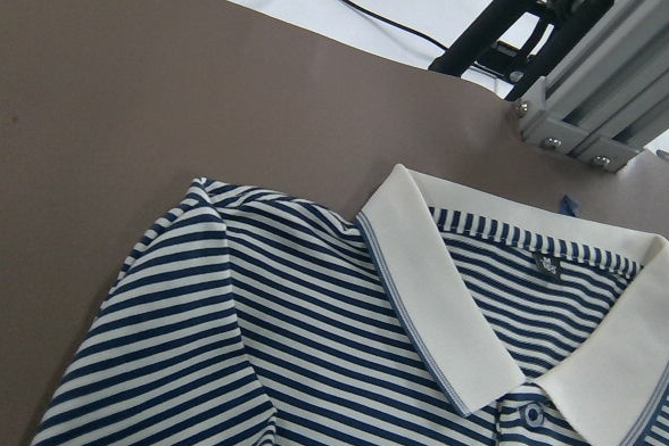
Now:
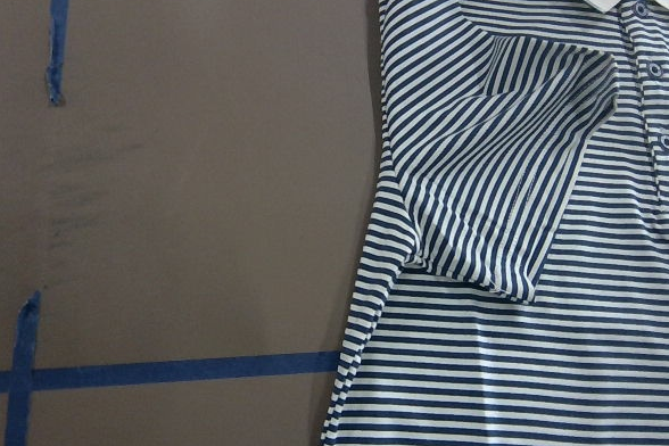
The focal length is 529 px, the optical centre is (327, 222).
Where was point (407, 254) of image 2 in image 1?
out of view
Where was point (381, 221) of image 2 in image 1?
out of view
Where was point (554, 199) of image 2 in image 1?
out of view
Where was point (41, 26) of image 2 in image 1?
out of view
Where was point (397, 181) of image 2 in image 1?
out of view
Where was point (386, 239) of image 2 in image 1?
out of view
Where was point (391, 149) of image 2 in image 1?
out of view
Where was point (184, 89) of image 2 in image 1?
out of view
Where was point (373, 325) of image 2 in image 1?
out of view
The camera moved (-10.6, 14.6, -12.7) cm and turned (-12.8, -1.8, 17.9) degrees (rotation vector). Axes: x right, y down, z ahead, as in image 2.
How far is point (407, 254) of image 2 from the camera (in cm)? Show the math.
Same point in image 1: out of view, so can't triangulate
Depth ≈ 28.4 cm
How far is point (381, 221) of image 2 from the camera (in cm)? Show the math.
Same point in image 1: out of view, so can't triangulate
Depth ≈ 29.1 cm
